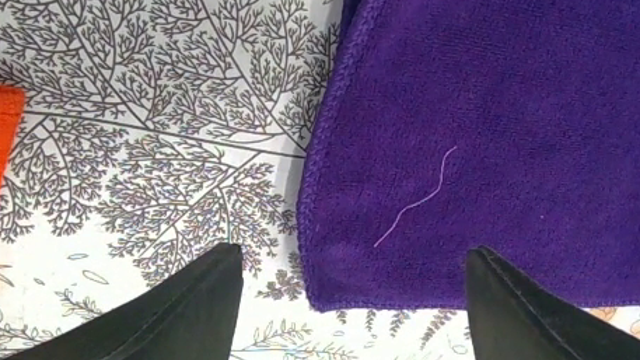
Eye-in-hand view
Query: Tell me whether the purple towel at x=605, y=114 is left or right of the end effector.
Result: I'd say right.
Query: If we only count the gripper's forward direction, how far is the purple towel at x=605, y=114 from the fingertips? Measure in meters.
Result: 0.084 m from the fingertips.
